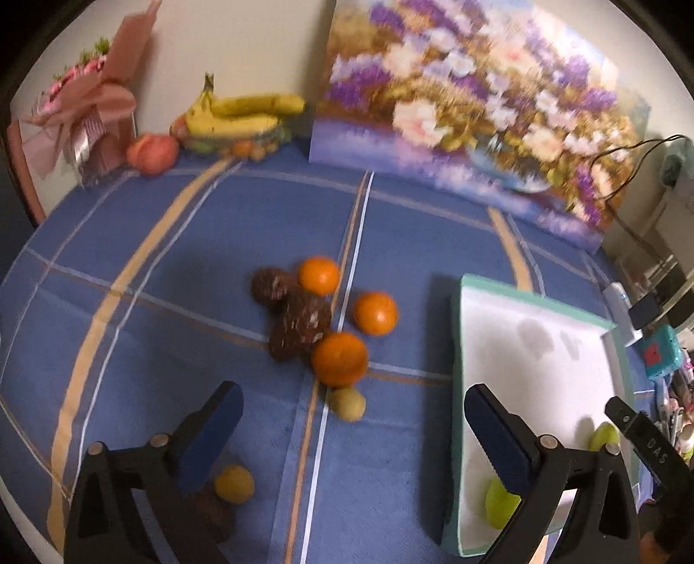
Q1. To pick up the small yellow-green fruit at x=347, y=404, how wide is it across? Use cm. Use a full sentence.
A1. From the image, the width of the small yellow-green fruit at x=347, y=404 is estimated at 2.7 cm.

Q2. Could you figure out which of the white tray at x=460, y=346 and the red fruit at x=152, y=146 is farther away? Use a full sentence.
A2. From the camera's viewpoint, the farther of the white tray at x=460, y=346 and the red fruit at x=152, y=146 is the red fruit.

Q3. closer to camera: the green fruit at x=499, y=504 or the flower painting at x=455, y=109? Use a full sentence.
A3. Of the green fruit at x=499, y=504 and the flower painting at x=455, y=109, the lower depth value goes to the green fruit.

